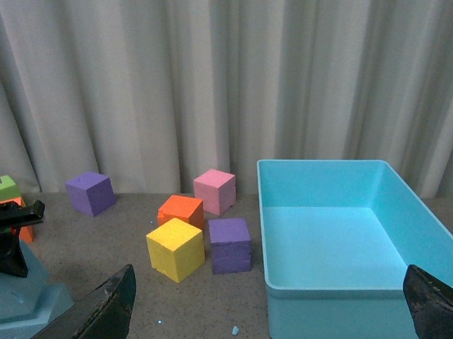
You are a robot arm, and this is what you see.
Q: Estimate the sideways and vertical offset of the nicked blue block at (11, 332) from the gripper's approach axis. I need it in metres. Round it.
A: Move the gripper 0.24 metres left and 0.22 metres down.
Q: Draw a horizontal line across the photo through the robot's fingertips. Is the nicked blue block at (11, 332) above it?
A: No.
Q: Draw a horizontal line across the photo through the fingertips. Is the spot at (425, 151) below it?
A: No.
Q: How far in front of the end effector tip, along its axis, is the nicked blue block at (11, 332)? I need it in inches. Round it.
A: About 6 inches along the axis.
